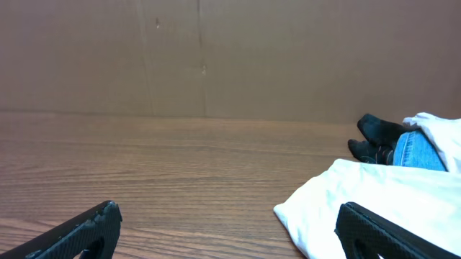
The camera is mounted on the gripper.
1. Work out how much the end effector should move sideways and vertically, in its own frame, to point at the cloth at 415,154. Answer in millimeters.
298 mm right / 121 mm down
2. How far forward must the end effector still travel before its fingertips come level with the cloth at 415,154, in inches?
~9.9 in
